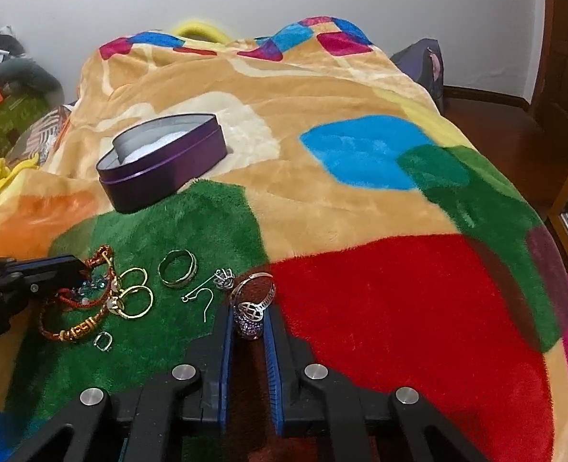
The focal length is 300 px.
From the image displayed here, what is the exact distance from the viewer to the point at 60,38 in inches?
40.37

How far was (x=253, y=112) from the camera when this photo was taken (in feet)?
0.878

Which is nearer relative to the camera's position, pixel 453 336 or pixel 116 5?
pixel 453 336

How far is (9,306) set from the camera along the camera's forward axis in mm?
89

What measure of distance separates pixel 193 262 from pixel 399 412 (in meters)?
0.117

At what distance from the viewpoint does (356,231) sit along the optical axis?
0.463ft

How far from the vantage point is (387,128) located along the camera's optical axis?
222mm

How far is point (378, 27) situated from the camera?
119.1cm

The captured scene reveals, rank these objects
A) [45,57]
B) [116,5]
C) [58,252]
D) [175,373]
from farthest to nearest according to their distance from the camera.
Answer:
[45,57] → [116,5] → [58,252] → [175,373]

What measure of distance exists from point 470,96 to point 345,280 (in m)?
1.960

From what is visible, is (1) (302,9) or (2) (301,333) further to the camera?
(1) (302,9)

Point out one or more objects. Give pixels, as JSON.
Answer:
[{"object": "dark band", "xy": [179, 268]}]

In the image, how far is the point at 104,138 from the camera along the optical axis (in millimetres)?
280

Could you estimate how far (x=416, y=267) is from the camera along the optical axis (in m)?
0.126

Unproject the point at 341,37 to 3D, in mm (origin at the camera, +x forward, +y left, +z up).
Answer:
(592, -153, 459)

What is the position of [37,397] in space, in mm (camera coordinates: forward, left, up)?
(90, 118, -83)

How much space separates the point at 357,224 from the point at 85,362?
151 millimetres

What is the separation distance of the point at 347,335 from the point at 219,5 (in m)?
1.521
